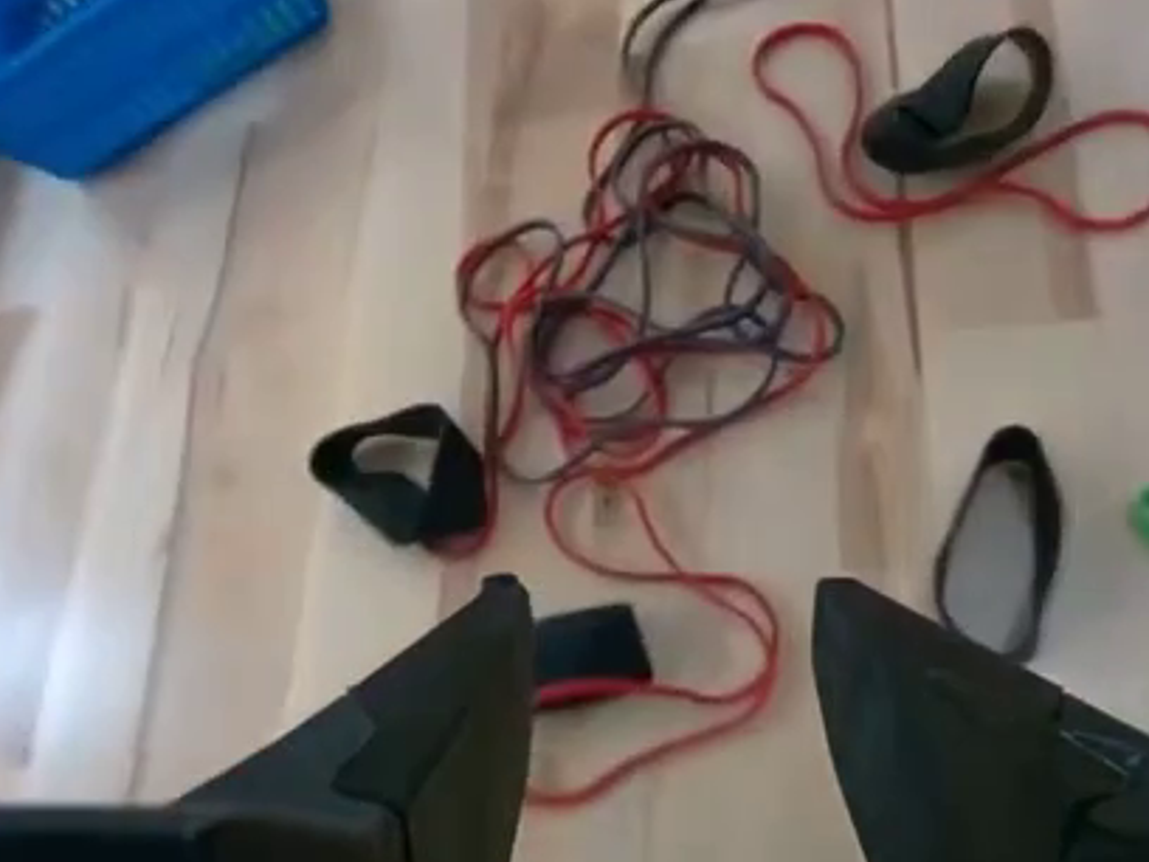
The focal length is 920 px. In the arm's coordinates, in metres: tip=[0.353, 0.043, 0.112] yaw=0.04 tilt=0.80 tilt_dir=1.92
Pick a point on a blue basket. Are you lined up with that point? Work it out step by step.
Blue basket: pixel (68, 38)
Going straight down, the gripper lands at: (790, 729)
Offset right in the image ≈ -0.210 m
Offset up in the image ≈ 0.220 m
Image right, in the arm's axes = (cos(yaw), sin(yaw)) = (cos(0.04), sin(0.04)) = (0.999, 0.040)
Image up, in the arm's axes = (-sin(yaw), cos(yaw)) = (-0.040, 0.999)
Move = offset right × image right + offset up × image up = -0.210 × (0.999, 0.040) + 0.220 × (-0.040, 0.999) = (-0.219, 0.211) m
Target = tip + move = (0.353, 0.043) + (-0.219, 0.211) = (0.134, 0.254) m
Length of the move = √((-0.219)² + 0.211²) = 0.304 m
Lined up (within 0.02 m)? 0.304 ≥ 0.02, so no
